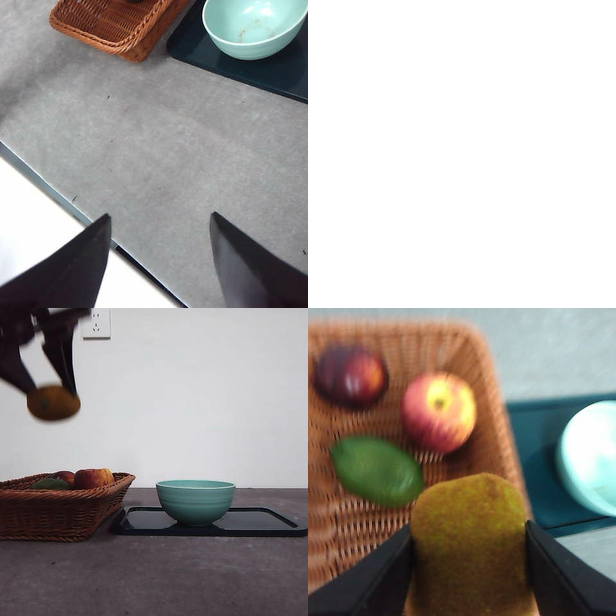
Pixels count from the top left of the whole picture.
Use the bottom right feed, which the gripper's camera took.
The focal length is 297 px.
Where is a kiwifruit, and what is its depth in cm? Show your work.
Location: (469, 543)
Opposite edges: (416, 546), (523, 544)
Span in the image = sqrt((523 - 416)^2 + (546 - 544)^2) = 107 px
True span: about 3.8 cm
Depth = focal length * true span / span in the image = 297 * 3.8 / 107 = 10.5 cm
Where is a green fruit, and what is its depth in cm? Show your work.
Location: (377, 470)
Opposite edges: (364, 498), (388, 442)
Span in the image = sqrt((388 - 364)^2 + (498 - 442)^2) = 61 px
True span: about 5.2 cm
Depth = focal length * true span / span in the image = 297 * 5.2 / 61 = 25.3 cm
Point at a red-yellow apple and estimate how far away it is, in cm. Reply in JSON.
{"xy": [440, 412], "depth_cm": 26.0}
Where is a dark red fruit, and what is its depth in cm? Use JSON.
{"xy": [349, 375], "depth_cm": 26.6}
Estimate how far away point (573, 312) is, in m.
0.455
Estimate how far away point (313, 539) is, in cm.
23.8
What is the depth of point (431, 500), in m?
0.111
